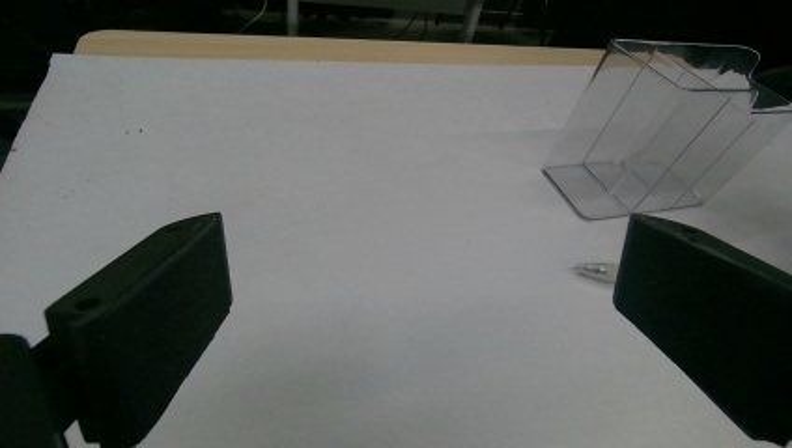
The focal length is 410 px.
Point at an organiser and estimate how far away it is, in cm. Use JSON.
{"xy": [660, 131], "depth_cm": 23.1}
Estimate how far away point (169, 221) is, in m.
0.219
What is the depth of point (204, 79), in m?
0.321
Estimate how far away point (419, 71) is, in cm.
39.6
